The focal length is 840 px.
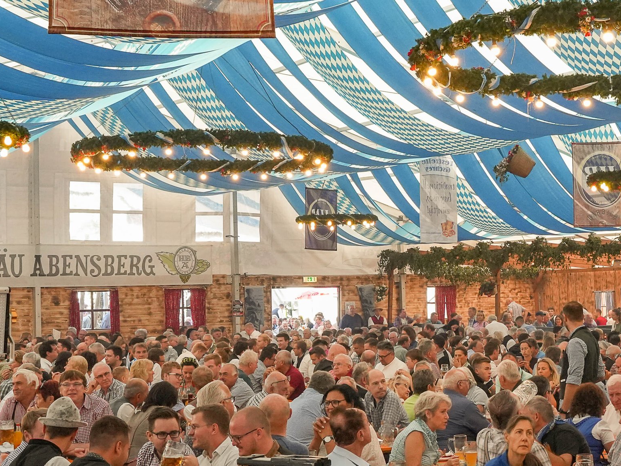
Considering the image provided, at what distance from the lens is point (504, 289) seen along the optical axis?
999 inches

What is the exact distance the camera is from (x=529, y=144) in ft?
52.5

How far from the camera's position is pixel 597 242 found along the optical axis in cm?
1655

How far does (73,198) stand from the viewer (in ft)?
62.6

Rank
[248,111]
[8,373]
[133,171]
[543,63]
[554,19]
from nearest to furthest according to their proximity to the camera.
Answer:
[554,19] → [8,373] → [543,63] → [248,111] → [133,171]

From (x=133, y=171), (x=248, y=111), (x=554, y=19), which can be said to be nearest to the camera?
(x=554, y=19)

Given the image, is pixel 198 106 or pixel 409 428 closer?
pixel 409 428

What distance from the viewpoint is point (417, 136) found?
41.4 feet

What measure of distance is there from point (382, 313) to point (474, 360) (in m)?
15.7

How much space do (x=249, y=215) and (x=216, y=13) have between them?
16.5 metres

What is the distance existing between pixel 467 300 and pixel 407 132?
42.7ft

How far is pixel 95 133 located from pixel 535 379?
14.6 meters

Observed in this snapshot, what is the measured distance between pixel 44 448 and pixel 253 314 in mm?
16707

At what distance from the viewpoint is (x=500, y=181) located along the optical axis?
44.8 feet

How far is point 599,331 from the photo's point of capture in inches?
459

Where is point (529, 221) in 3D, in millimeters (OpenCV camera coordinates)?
(4596, -246, 17738)

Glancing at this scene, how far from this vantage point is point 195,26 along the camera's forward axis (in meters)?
4.57

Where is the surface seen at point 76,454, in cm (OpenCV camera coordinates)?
(-128, 121, 461)

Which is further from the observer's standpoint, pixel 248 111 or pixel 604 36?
pixel 248 111

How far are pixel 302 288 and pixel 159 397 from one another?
1631 centimetres

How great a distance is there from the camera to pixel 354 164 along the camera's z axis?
14620mm

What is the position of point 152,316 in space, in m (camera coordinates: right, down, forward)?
(-3.68, 1.94, 19.67)
